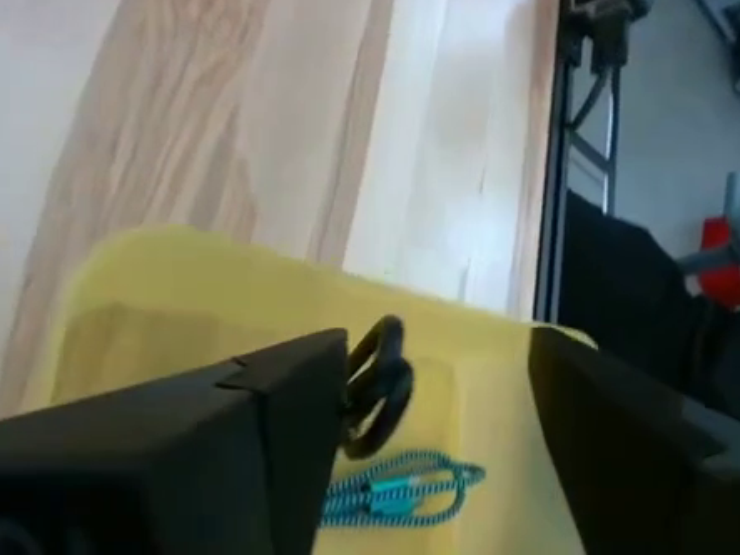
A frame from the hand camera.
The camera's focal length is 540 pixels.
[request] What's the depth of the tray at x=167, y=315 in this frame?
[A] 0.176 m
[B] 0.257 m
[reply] A
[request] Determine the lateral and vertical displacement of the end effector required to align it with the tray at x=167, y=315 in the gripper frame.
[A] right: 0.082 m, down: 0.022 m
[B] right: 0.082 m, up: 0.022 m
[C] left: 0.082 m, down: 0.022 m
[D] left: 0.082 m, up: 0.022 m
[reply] C
